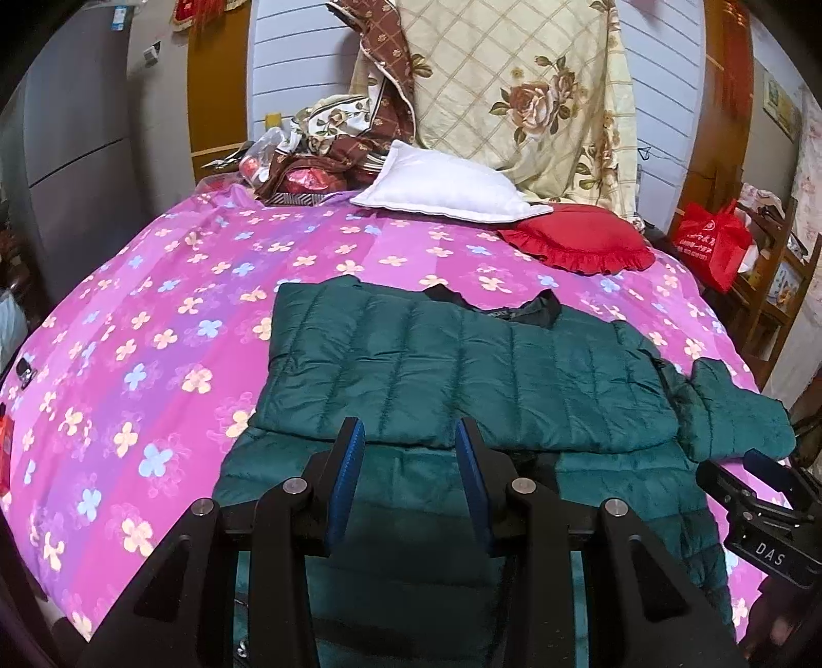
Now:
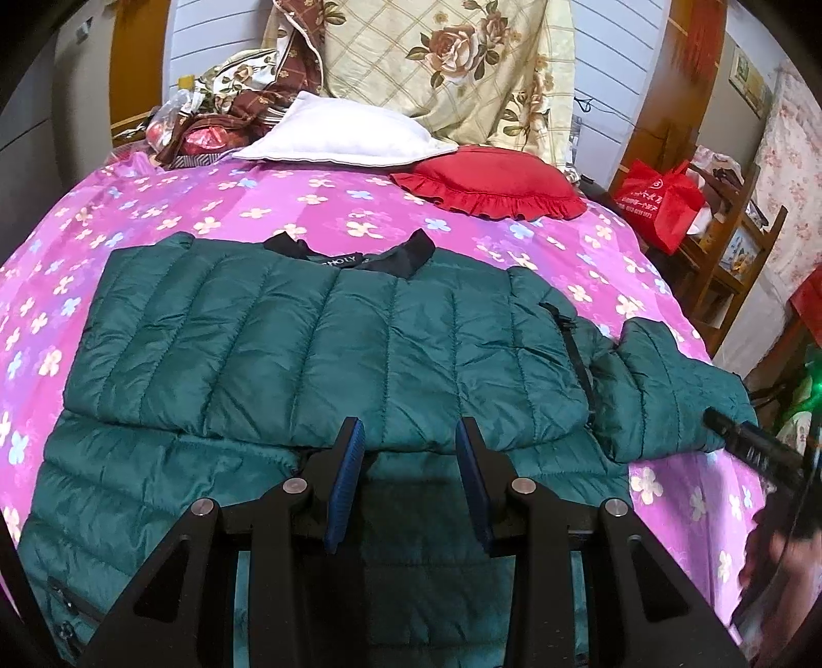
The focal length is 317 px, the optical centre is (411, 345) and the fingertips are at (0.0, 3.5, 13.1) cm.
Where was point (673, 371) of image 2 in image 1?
[729, 397]
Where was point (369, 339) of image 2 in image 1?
[544, 376]
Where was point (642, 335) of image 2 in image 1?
[707, 371]
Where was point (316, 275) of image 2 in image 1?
[495, 326]
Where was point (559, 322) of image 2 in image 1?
[654, 364]
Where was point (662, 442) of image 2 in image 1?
[723, 447]
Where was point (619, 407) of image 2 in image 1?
[695, 422]
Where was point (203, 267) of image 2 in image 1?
[397, 312]
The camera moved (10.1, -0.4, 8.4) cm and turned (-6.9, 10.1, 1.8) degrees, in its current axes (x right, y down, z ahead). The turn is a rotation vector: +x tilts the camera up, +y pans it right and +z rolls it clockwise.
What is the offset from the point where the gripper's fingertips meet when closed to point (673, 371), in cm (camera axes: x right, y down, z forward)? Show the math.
Same point in image 1: (729, 397)
Lens distortion: too large to triangulate
Estimated depth ≈ 21.7 cm
Right of the camera ≈ 24.2 cm
Down from the camera ≈ 2.4 cm
From the fingertips = (right, down, depth) - fingertips = (24.2, 2.4, 21.7) - (0.0, 3.5, 13.1) = (24.2, -1.1, 8.6) cm
If I closed now, would that point be between the fingertips? no
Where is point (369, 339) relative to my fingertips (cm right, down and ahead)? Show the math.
Same point in image 1: (544, 376)
Lens distortion: too large to triangulate
Estimated depth ≈ 19.9 cm
Right of the camera = (x - centre x) × depth / focal length = (369 - 411) × 19.9 / 317 = -2.6 cm
Down from the camera = (y - centre y) × depth / focal length = (339 - 345) × 19.9 / 317 = -0.4 cm
From the fingertips = (right, down, depth) - fingertips = (-2.6, -0.4, 19.9) - (0.0, 3.5, 13.1) = (-2.6, -3.9, 6.8) cm
If I closed now, would that point be between the fingertips? no
